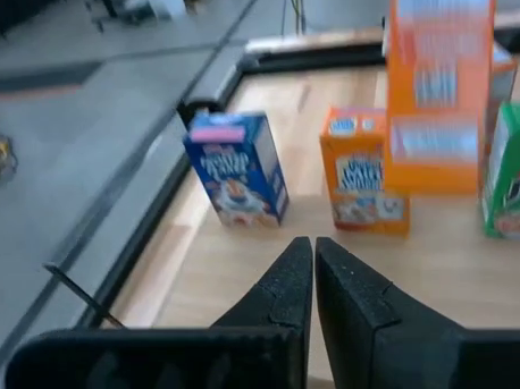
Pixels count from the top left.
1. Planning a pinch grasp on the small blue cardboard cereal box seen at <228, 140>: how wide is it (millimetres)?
Roughly 80 mm.
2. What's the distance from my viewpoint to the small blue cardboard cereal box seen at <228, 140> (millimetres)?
It's about 329 mm away.
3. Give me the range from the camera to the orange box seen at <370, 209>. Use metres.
Roughly 0.344 m.
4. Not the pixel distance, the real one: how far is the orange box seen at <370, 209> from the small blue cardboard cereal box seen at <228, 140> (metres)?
Straight line: 0.146 m.
